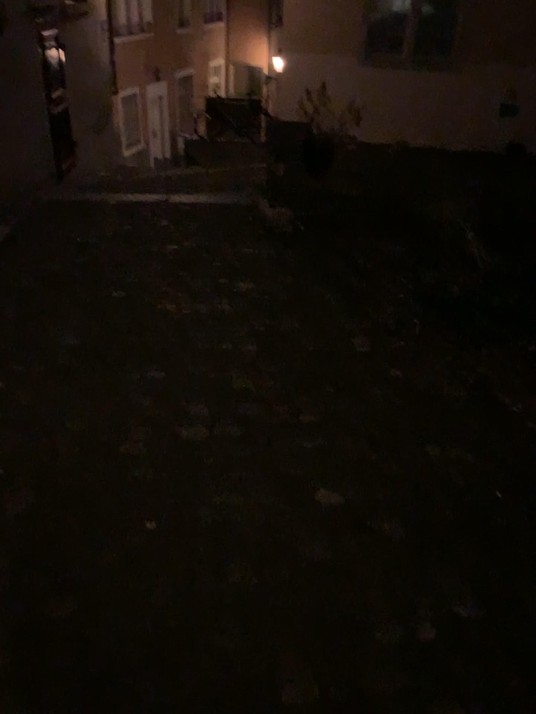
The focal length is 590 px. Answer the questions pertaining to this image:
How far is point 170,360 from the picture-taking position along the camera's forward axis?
2697 mm

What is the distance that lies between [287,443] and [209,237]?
9.00 feet

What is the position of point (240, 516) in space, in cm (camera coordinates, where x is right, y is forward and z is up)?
(-8, 181, -51)

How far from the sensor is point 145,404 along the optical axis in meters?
2.34

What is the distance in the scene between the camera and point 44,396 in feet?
7.73

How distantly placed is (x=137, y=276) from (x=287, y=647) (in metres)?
2.71

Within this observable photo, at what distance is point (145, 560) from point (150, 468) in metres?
0.41

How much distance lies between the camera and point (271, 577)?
160 cm

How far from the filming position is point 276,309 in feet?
10.8

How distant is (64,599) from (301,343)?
5.70ft

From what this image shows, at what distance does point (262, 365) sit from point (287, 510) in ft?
3.17

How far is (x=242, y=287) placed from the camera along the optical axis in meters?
3.59

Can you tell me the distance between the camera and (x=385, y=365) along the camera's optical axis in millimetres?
2779

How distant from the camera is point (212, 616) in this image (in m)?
1.47

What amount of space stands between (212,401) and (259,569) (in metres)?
0.89

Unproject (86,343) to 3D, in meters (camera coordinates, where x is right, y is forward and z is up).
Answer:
(-0.85, 2.80, 0.03)

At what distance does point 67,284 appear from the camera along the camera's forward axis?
3500mm

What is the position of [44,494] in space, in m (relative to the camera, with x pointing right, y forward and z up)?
(-0.69, 1.84, -0.45)
